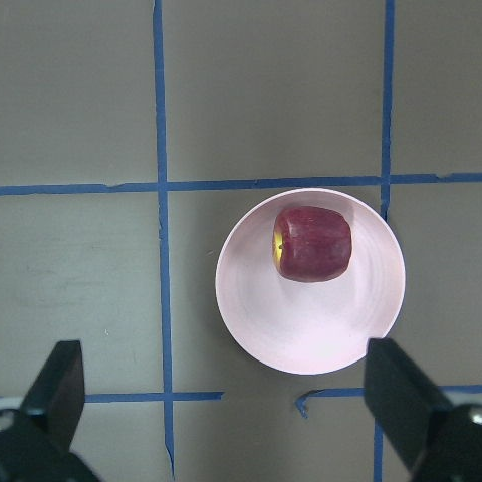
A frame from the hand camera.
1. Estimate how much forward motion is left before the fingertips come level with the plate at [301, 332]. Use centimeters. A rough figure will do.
34 cm more.
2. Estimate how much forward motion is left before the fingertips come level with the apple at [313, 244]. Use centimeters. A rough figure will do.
27 cm more.
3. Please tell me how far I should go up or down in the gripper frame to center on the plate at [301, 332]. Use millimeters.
The TCP, moving up or down in the end effector's frame to center on the plate at [301, 332], needs to go 135 mm down.
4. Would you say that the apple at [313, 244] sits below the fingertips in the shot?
No.
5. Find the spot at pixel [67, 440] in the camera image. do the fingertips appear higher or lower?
In the camera image, the fingertips appear higher than the spot at pixel [67, 440].
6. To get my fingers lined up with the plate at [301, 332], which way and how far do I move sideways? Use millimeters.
For the plate at [301, 332]: 104 mm to the right.
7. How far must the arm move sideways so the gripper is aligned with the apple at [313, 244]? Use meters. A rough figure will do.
Maybe 0.10 m to the right.
